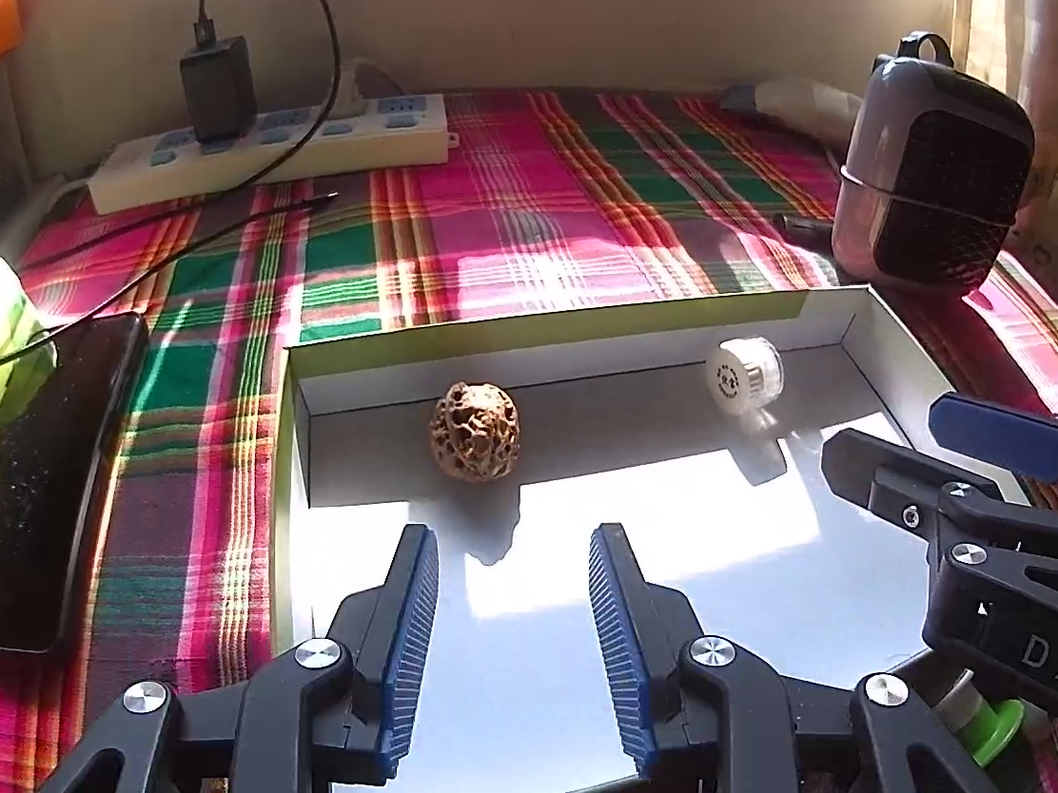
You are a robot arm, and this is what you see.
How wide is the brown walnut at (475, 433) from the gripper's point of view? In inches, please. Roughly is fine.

roughly 1 inch

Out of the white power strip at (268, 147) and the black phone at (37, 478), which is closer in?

the black phone

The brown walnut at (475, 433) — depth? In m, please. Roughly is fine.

roughly 0.18 meters

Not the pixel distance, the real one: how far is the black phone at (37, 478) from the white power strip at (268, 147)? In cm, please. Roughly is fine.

roughly 25 centimeters

